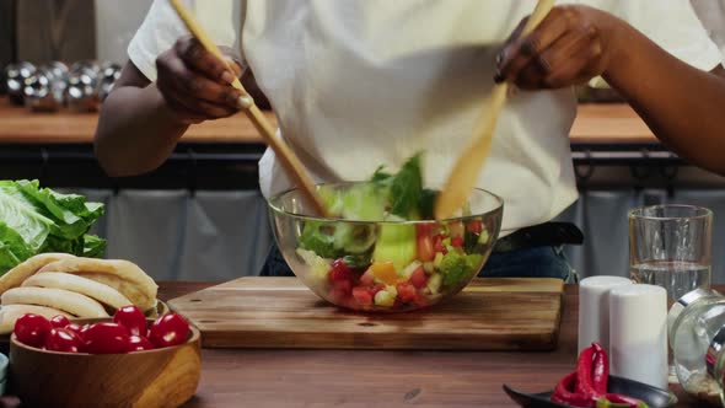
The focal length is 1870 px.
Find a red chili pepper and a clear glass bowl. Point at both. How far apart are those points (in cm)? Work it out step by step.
Red chili pepper: at (600, 369), depth ≈ 149.1 cm
Clear glass bowl: at (384, 252), depth ≈ 172.2 cm
Gap in the image plane ≈ 19.1 cm
Depth gap = 172.2 − 149.1 = 23.1 cm
Distance = √(gap in the image plane² + depth gap²) = √(19.1² + 23.1²) = 30.0 cm
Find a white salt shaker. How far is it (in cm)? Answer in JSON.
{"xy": [639, 333], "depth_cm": 152.9}
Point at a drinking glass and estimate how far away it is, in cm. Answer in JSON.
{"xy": [671, 251], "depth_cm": 168.1}
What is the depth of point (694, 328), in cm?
153.8
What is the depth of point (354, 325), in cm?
172.5
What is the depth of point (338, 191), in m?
1.852
